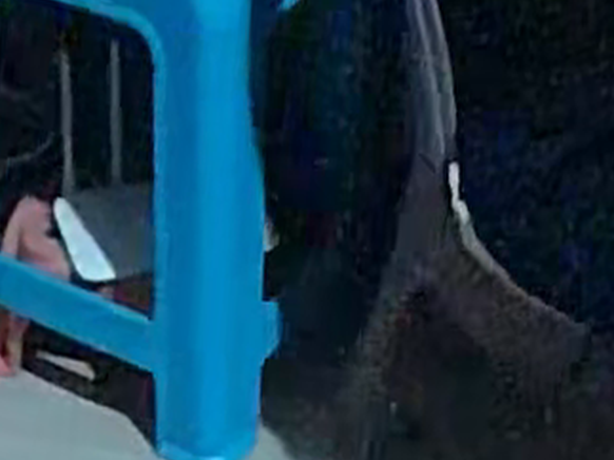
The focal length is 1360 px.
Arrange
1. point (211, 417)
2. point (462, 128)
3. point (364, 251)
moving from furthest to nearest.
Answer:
point (211, 417) → point (364, 251) → point (462, 128)

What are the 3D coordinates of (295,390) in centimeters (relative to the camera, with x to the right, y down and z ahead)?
(-1.0, 14.8, 125.7)

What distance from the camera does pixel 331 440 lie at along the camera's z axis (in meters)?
1.26

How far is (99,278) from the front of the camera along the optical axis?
4.029ft

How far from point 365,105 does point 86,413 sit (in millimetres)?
424

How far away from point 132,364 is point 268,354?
12.9 centimetres

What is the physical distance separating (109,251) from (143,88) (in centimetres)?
16.8

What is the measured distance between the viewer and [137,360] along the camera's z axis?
1266 millimetres

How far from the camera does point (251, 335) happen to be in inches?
49.43

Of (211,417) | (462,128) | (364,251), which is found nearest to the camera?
(462,128)

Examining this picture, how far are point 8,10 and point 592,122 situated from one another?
499 millimetres

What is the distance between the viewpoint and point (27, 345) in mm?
1292

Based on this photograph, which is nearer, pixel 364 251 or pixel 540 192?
pixel 540 192

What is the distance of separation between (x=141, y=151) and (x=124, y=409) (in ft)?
0.89

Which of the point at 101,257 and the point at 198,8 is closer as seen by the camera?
the point at 198,8

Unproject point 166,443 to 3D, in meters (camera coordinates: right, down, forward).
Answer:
(-0.130, 0.199, 1.253)

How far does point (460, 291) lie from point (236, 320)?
9.79 inches

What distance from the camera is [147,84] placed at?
115.4cm

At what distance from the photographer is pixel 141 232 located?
1.22 metres

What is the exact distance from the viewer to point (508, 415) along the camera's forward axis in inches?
46.28

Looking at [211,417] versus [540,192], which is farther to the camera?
[211,417]

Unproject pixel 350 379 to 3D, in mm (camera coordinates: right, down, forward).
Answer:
(39, 134, 1223)

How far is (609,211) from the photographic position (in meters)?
1.02
